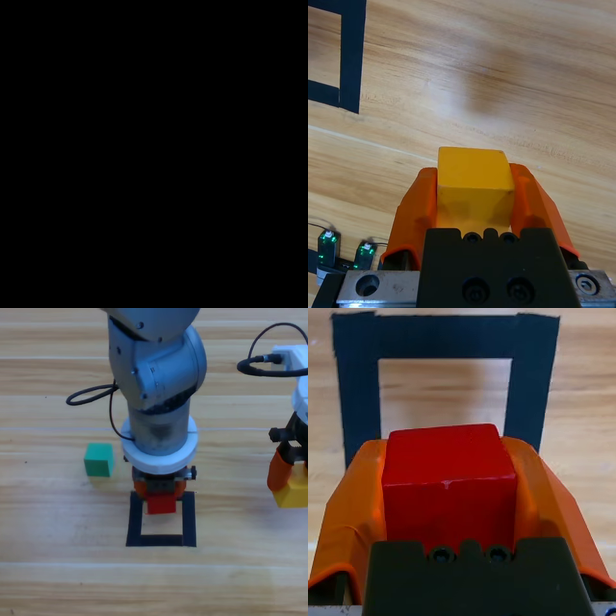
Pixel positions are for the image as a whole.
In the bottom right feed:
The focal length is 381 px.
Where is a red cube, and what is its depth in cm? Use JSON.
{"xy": [446, 478], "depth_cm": 11.2}
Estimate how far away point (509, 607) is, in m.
0.067
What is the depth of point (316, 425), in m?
0.191
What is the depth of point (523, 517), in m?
0.108
